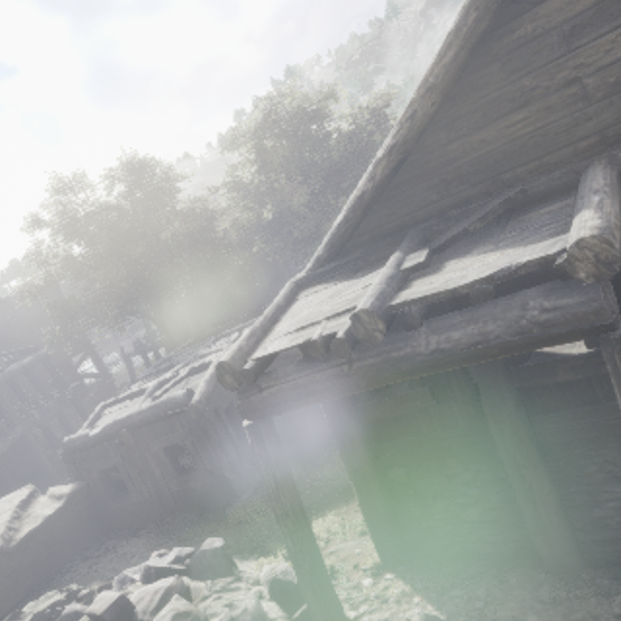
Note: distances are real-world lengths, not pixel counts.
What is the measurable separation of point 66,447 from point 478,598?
11.8 metres

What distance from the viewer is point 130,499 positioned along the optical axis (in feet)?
52.8

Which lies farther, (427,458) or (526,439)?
(427,458)

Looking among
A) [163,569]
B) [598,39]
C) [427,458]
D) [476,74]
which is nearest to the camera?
[598,39]

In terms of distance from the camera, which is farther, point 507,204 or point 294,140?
point 294,140

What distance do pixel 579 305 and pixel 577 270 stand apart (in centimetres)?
32

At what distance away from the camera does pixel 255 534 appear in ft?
43.2

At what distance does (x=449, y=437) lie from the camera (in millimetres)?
9252

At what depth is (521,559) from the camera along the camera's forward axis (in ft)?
30.2

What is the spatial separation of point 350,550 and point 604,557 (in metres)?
4.11

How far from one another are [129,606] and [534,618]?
6038mm

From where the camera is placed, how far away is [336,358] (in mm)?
7323

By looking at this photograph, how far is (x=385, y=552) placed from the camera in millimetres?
10099

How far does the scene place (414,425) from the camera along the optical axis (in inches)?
376

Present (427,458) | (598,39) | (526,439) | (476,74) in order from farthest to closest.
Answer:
(427,458) > (526,439) > (476,74) > (598,39)

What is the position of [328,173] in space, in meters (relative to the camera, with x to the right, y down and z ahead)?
(0.64, -5.74, 27.56)

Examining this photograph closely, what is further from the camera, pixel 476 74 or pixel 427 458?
pixel 427 458

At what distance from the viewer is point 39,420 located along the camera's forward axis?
26348 millimetres

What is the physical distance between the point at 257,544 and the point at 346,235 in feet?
23.0

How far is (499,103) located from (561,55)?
76cm

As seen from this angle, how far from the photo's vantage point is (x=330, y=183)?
27.3 metres

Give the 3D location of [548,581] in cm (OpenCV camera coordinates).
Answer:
(321, 374, 866)

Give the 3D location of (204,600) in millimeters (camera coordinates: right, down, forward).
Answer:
(-1775, 4857, 9843)
